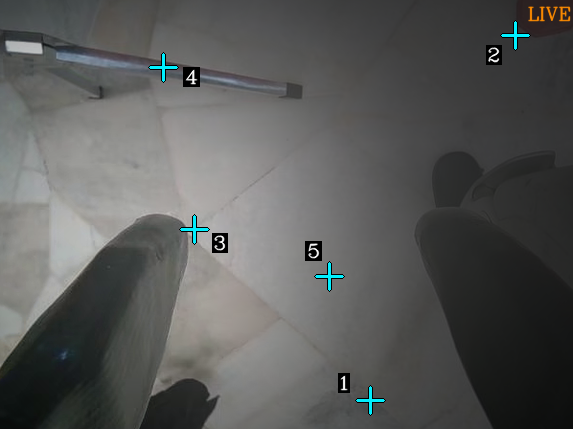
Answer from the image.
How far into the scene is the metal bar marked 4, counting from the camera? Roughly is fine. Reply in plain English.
The depth is 48 centimeters.
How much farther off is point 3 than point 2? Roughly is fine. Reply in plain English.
I'd say 17 centimeters.
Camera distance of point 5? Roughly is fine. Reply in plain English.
Approximately 67 centimeters.
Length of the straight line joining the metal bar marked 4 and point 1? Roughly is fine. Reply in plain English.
Somewhere around 62 centimeters.
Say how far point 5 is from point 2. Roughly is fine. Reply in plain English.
They're about 45 centimeters apart.
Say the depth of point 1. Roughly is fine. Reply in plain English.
68 centimeters, roughly.
